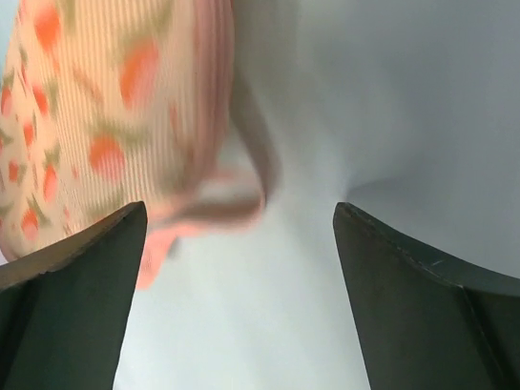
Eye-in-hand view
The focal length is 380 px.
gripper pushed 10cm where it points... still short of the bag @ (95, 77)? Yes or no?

no

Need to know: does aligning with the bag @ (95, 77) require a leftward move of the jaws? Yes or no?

yes

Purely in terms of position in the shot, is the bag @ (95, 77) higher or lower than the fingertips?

higher

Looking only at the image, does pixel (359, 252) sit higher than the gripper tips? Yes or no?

no

